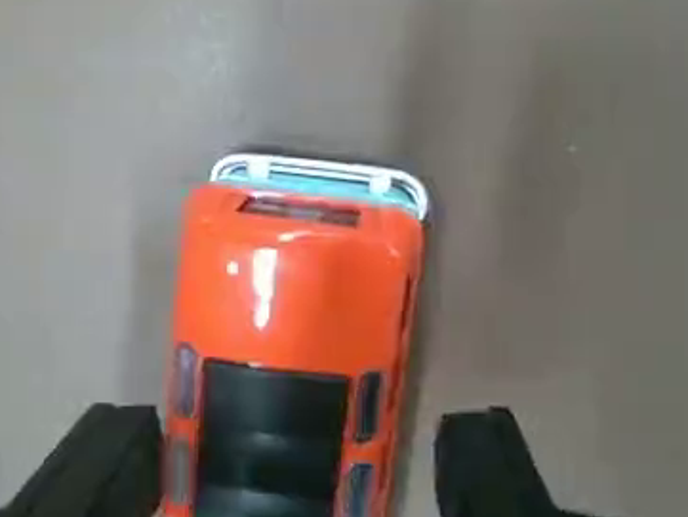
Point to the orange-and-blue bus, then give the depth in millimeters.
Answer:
(288, 378), 140 millimeters

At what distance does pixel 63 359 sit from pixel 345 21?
113 millimetres

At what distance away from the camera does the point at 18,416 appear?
0.199 metres

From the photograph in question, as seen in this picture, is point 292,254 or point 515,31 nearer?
point 292,254

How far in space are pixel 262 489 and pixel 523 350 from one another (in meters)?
0.076

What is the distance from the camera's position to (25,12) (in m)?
0.177

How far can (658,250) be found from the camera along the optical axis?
17.9cm

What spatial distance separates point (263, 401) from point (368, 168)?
56 millimetres

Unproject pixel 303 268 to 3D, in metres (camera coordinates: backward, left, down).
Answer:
(-0.137, 0.007, 0.002)

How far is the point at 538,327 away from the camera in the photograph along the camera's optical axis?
185 millimetres

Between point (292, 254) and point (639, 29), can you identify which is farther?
point (639, 29)

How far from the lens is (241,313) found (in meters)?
0.139

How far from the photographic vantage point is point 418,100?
0.175 m

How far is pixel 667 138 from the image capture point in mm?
173

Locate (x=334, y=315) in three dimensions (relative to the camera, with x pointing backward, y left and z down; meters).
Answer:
(-0.139, 0.002, 0.010)

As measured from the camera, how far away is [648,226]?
17.8 centimetres

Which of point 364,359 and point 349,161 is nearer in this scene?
point 364,359

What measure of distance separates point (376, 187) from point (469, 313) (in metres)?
0.045
